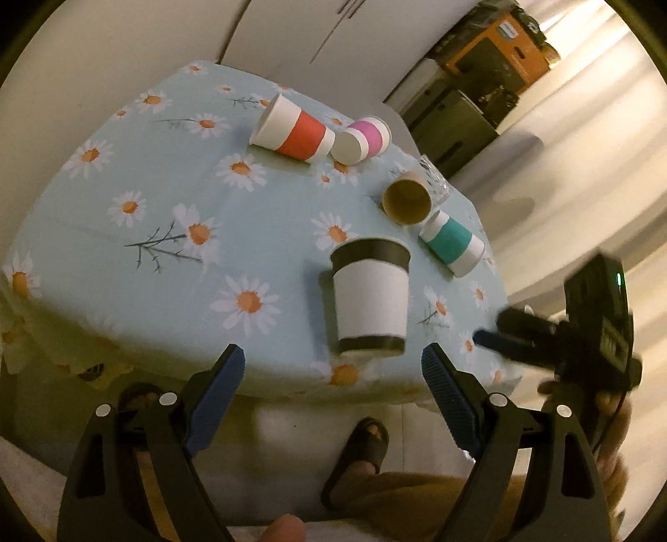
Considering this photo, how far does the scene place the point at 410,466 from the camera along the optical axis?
0.633 m

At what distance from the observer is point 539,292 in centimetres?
69.8

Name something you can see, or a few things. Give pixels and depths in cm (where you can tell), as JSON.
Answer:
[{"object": "pink-banded cup", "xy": [362, 139], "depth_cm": 32.4}, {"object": "black-and-white paper cup", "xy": [370, 298], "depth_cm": 19.5}, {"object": "sandal", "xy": [358, 450], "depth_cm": 53.6}, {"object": "daisy tablecloth", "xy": [146, 200], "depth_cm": 17.7}, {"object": "clear glass", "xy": [433, 183]}, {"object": "teal-banded cup", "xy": [452, 244], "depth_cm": 34.2}]

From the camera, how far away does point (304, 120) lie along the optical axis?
0.838ft

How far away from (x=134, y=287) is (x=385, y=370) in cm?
23.0

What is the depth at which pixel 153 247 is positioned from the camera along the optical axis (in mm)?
168

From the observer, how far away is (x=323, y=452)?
1.764 ft

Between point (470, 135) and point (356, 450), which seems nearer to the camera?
point (356, 450)

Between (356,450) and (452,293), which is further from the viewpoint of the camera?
(356,450)

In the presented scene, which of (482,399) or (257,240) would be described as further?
(257,240)

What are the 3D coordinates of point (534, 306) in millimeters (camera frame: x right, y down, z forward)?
(697, 95, 698)

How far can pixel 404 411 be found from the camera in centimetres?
71.4

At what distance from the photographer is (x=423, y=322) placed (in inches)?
11.61

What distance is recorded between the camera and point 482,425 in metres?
0.062

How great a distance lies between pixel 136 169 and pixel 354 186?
28.2 centimetres

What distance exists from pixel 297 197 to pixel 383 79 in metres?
1.422

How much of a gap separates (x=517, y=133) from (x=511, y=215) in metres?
0.413

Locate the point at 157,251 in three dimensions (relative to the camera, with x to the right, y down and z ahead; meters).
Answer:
(-0.141, -0.022, 0.169)
